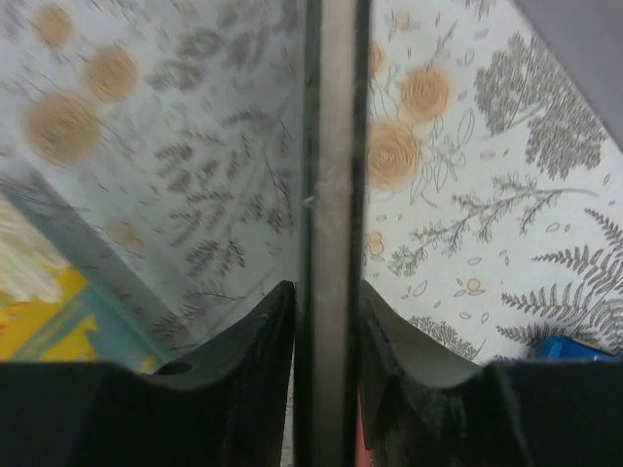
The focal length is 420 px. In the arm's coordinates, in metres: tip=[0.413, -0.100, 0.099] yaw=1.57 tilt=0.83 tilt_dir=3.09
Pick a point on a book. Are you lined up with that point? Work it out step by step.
Book: pixel (7, 305)
Where the gripper would land if it went straight down: (322, 290)
Error right in the image ≈ -0.142 m
Error up in the image ≈ -0.013 m
Image right, in the arm's axes = (cos(yaw), sin(yaw)) = (cos(1.57), sin(1.57)) = (0.001, 1.000)
Image up, in the arm's axes = (-sin(yaw), cos(yaw)) = (-1.000, 0.001)
Move = error right × image right + error up × image up = -0.142 × (0.001, 1.000) + (-0.013) × (-1.000, 0.001) = (0.013, -0.142) m
Goal = tip + move = (0.413, -0.100) + (0.013, -0.142) = (0.426, -0.242) m
Length of the move = √(0.013² + (-0.142)²) = 0.143 m
Lined up (within 0.02 m)? 0.143 ≥ 0.02, so no
